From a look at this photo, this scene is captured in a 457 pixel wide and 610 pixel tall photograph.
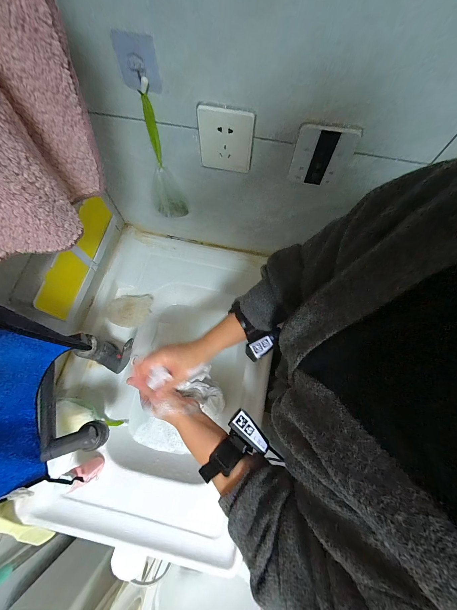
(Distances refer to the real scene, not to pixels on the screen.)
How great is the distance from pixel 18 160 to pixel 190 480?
593 millimetres

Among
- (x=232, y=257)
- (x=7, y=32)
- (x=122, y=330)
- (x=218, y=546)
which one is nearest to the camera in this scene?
(x=7, y=32)

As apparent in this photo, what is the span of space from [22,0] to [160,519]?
0.71 meters

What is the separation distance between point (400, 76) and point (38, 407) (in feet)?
2.23

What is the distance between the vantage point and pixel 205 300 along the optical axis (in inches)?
26.61

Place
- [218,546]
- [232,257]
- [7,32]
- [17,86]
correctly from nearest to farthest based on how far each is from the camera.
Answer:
1. [7,32]
2. [17,86]
3. [218,546]
4. [232,257]

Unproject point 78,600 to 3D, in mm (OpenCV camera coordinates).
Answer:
(-332, 654, 442)

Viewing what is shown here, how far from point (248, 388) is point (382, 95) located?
0.54m

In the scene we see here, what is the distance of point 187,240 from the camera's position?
67.9 centimetres

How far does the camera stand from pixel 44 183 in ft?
0.68

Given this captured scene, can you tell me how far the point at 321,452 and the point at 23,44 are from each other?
39.7cm

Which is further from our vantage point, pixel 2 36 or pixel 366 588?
pixel 2 36

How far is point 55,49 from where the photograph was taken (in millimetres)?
192

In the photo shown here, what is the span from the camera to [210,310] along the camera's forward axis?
2.274ft

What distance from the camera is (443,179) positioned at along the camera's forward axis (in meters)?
0.20

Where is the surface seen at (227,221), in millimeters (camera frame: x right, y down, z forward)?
(-4, -206, 594)

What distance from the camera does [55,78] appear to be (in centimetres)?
20.6

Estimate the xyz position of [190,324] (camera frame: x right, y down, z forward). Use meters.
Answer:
(-0.117, 0.065, 0.683)

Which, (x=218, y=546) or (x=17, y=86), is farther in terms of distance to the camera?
(x=218, y=546)

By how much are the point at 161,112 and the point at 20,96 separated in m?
0.22

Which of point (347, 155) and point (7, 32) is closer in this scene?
point (7, 32)

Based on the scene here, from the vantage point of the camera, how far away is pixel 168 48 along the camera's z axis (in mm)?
310

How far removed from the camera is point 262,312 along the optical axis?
0.38 m
